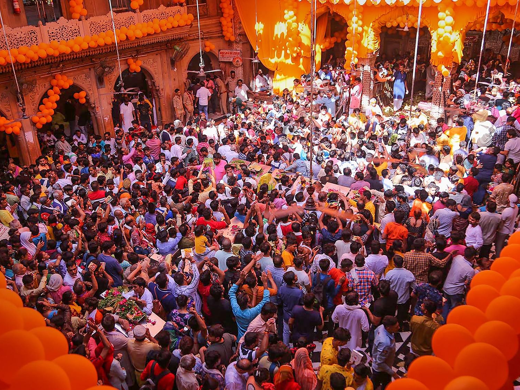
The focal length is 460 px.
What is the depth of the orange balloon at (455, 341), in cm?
281.6
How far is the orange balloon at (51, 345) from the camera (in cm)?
259.4
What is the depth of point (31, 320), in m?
2.717
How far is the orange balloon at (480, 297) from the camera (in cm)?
314.1
